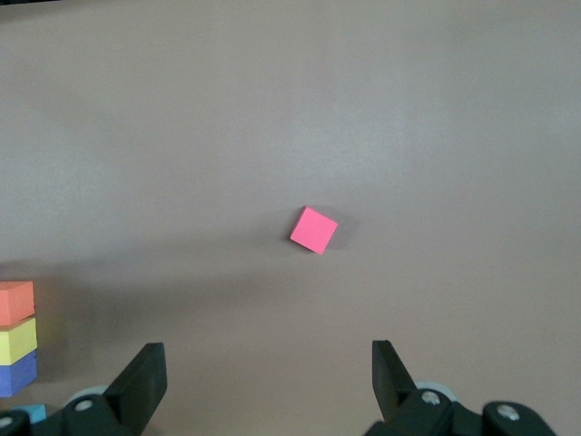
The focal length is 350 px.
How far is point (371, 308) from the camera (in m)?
0.657
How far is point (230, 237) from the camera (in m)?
0.643
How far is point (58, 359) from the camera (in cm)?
66.4
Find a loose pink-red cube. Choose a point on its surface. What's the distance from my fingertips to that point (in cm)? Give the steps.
Where the fingertips would meet: at (269, 347), depth ≈ 16.4 cm
Loose pink-red cube: at (315, 230), depth ≈ 58.4 cm
Ahead = object depth − fingertip depth = 58.4 − 16.4 = 42.0 cm
Right of the fingertips ≈ 4.9 cm
Down from the fingertips ≈ -4.2 cm
Straight-line distance = √(ahead² + right² + down²) = √(42.0² + 4.9² + (-4.2)²) = 42.5 cm
